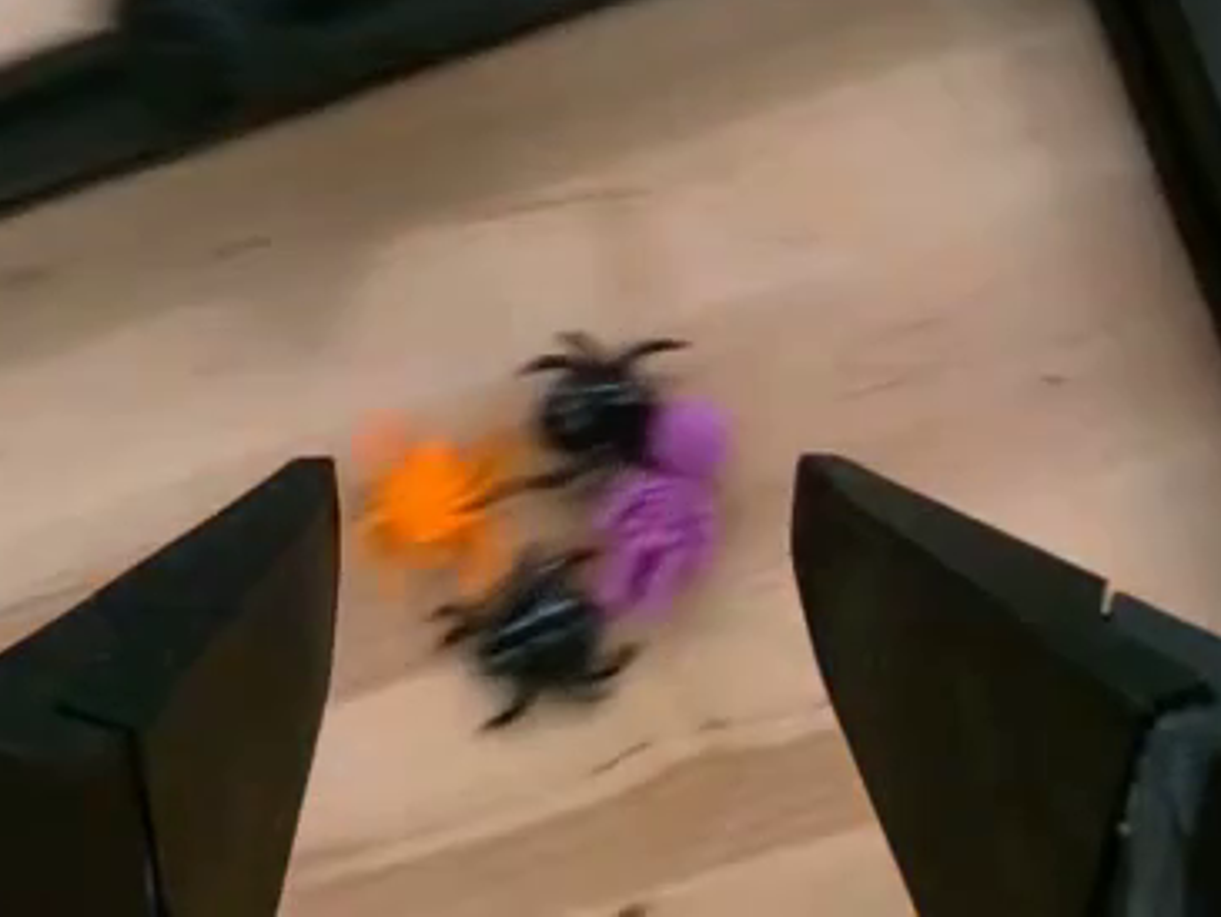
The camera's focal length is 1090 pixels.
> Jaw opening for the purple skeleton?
0.7 inches.
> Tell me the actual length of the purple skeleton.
1.3 inches.
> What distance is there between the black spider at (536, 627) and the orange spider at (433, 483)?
1.1 inches.
